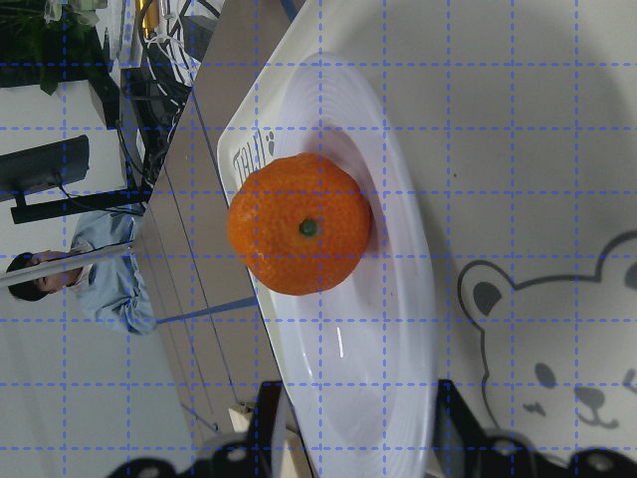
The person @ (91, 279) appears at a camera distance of 1852 millimeters.
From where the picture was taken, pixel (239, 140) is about 405 millimeters away.
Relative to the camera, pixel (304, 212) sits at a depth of 210 millimeters.
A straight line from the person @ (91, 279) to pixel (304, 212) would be 1896 millimeters long.
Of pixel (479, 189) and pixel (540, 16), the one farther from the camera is pixel (479, 189).
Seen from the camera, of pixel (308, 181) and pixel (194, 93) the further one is pixel (194, 93).
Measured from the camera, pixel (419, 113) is 209 millimeters away.
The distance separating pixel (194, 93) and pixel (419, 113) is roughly 342 millimeters.
